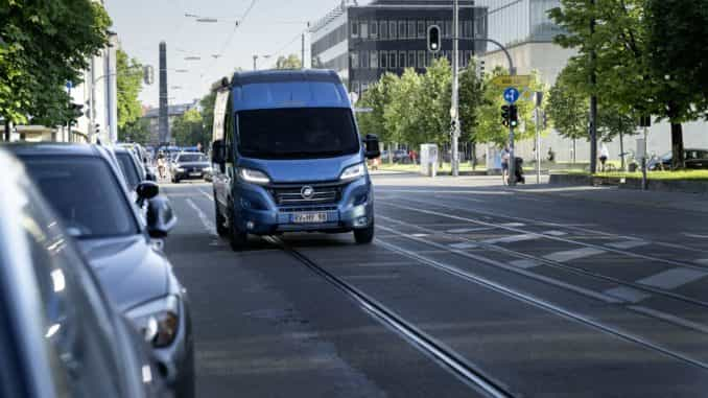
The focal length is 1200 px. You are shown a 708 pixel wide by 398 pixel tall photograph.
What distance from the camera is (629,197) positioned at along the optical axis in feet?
104

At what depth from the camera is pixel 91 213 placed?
601cm

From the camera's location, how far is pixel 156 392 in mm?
2551

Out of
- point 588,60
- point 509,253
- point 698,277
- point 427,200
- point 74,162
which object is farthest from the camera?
point 588,60

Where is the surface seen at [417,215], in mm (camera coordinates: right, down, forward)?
(1313, 347, 25031)

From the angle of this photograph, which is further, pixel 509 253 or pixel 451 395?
pixel 509 253

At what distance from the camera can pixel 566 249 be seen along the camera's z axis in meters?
15.9

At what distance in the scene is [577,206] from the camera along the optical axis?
28.6 meters

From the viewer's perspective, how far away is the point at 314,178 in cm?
1642

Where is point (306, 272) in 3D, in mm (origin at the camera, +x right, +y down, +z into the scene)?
(-536, 824, 13578)

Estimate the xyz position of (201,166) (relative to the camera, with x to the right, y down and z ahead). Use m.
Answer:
(-7.42, -1.57, 58.44)

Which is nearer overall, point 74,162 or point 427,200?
point 74,162

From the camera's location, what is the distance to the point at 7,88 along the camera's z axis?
25016mm

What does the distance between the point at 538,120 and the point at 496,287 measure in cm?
3308

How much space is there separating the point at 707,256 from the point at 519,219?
826 cm

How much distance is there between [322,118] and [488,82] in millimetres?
57306

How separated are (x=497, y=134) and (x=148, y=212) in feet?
203

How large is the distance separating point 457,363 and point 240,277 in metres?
6.00

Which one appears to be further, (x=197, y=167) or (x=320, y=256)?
(x=197, y=167)

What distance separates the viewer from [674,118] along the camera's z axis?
41938 millimetres

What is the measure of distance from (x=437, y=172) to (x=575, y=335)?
61715 millimetres

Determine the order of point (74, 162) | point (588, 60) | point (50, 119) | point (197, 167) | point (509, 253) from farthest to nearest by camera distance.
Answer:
point (197, 167)
point (588, 60)
point (50, 119)
point (509, 253)
point (74, 162)

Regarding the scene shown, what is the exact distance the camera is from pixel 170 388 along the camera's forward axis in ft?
13.5
